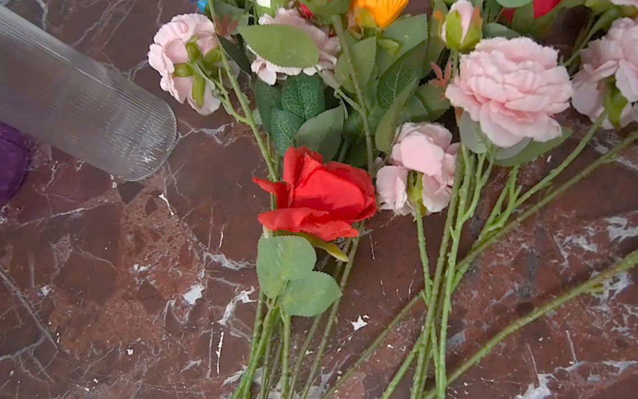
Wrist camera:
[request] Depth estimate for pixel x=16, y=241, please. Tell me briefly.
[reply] Pixel x=16, y=241 has a depth from the camera of 0.451 m.
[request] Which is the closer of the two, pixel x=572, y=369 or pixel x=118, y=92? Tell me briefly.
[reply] Out of pixel x=572, y=369 and pixel x=118, y=92, closest to the camera is pixel x=572, y=369.
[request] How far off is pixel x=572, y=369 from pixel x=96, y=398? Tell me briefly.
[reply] In the real scene, pixel x=96, y=398 and pixel x=572, y=369 are separated by 0.406 m, point to point.
